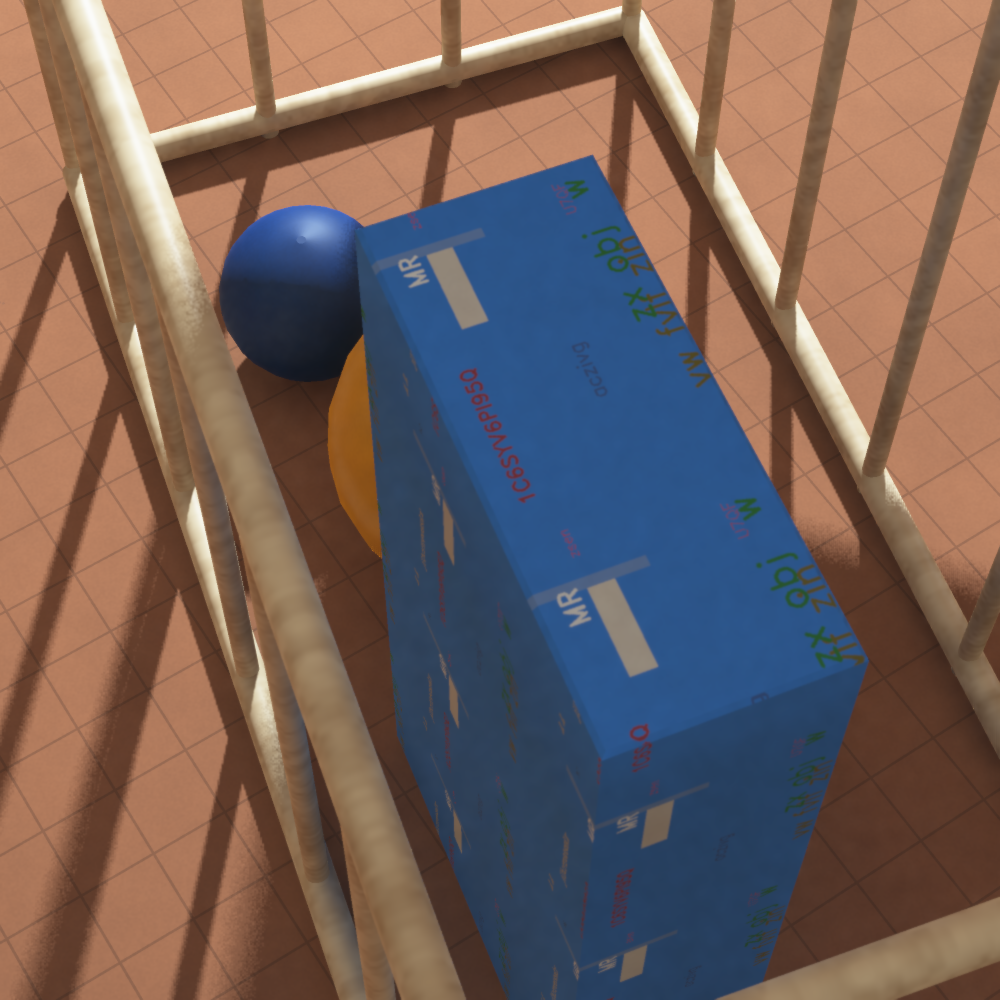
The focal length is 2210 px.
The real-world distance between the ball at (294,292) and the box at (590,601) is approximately 0.212 metres.
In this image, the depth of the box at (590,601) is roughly 0.286 metres.
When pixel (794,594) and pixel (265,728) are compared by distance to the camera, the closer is pixel (794,594).
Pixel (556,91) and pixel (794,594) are 0.296 metres apart.
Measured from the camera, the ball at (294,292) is 0.482 metres away.
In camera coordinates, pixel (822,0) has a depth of 0.575 metres.
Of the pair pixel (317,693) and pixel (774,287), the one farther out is pixel (774,287).
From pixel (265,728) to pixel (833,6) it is 0.185 metres.
